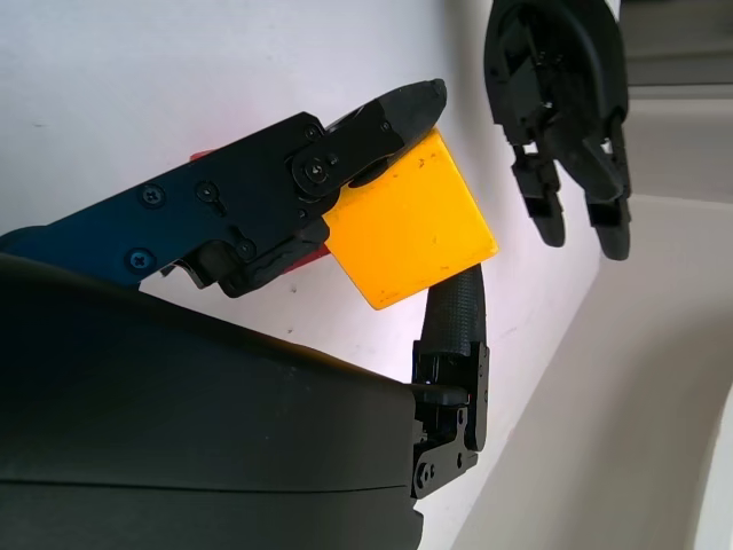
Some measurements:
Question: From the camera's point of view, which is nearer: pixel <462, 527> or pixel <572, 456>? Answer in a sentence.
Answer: Weighing pixel <462, 527> against pixel <572, 456> for camera distance, the nearer is pixel <462, 527>.

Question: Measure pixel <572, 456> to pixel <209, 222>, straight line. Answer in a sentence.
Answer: distance from pixel <572, 456> to pixel <209, 222> is roughly 31.9 inches

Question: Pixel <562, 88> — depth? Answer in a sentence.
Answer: From where the picture was taken, pixel <562, 88> is about 9.7 inches away.

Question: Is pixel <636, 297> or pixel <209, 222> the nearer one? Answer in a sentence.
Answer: Between pixel <636, 297> and pixel <209, 222>, the one closer to the camera is pixel <209, 222>.

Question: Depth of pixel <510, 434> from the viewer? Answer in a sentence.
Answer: Pixel <510, 434> sits 26.9 inches from the camera.

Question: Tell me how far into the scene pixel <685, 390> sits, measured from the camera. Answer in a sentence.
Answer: From the lens, pixel <685, 390> is about 31.7 inches away.

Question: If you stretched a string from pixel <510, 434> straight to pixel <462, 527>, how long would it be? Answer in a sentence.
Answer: Between pixel <510, 434> and pixel <462, 527>, the distance is 6.0 inches.

